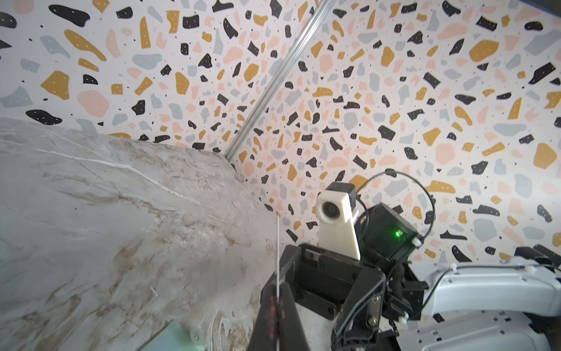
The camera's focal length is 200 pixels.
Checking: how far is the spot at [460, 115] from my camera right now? ~59.2 cm.
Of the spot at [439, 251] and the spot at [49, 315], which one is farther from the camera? The spot at [439, 251].
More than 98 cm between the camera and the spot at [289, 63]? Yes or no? No.
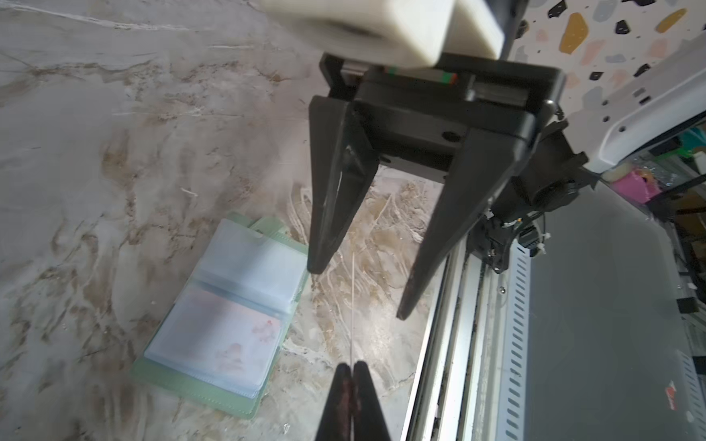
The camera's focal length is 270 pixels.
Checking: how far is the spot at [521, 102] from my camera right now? ~10.6 cm.
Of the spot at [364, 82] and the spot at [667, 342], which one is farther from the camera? The spot at [667, 342].
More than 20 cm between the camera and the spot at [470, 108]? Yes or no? No.
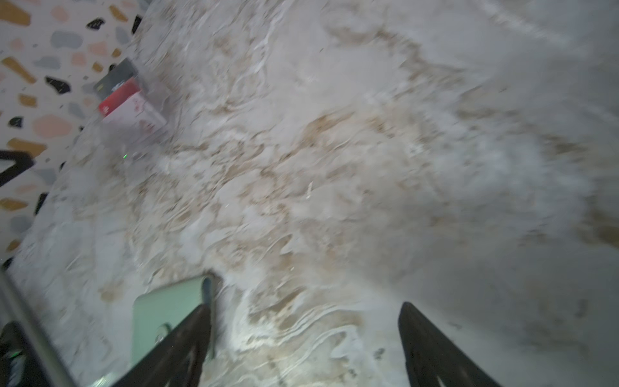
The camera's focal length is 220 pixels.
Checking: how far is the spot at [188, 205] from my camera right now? ~29.6 cm.
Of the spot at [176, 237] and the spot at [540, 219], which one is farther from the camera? The spot at [176, 237].
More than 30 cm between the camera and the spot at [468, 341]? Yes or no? No.
